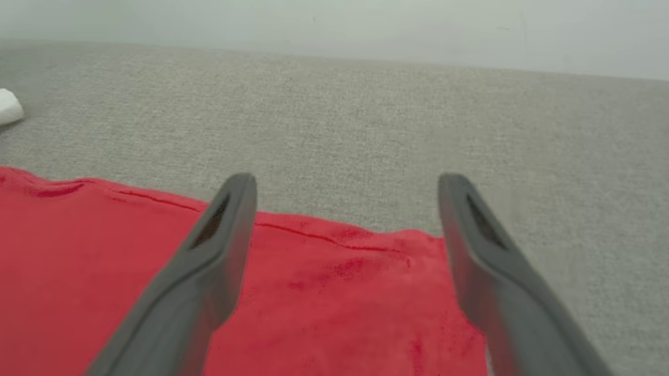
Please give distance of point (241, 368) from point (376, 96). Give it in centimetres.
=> 20.7 cm
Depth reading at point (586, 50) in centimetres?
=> 48.8 cm
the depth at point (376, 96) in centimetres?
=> 32.2 cm
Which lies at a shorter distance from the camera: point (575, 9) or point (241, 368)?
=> point (241, 368)
